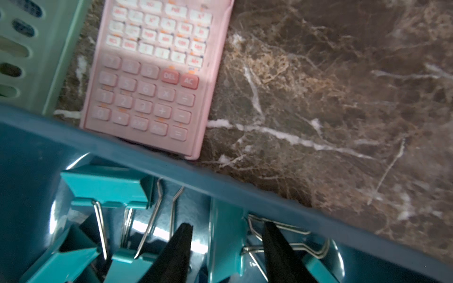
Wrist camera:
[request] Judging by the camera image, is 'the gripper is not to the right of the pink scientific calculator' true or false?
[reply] false
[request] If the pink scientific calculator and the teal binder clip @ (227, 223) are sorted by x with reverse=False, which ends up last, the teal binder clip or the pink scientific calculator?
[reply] the teal binder clip
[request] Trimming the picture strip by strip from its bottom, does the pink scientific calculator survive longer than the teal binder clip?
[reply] yes
